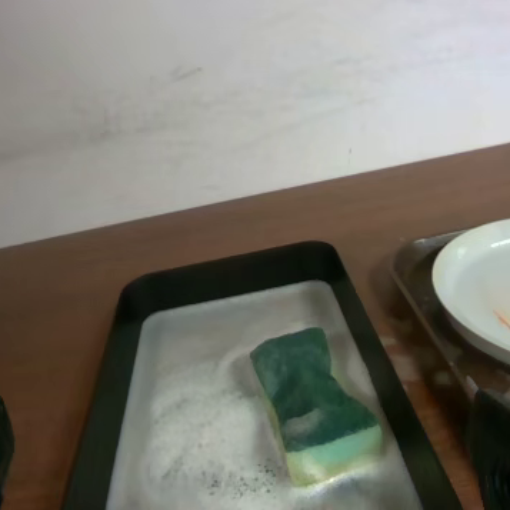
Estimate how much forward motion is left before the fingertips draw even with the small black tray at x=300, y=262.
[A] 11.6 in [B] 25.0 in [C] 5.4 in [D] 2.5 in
A
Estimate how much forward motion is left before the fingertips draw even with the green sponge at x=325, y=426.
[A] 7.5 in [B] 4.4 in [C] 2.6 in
B
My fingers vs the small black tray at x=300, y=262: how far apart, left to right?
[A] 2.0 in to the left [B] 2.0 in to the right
B
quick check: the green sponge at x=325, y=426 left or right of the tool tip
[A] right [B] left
A
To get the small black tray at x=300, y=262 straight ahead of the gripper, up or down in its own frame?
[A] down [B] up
A
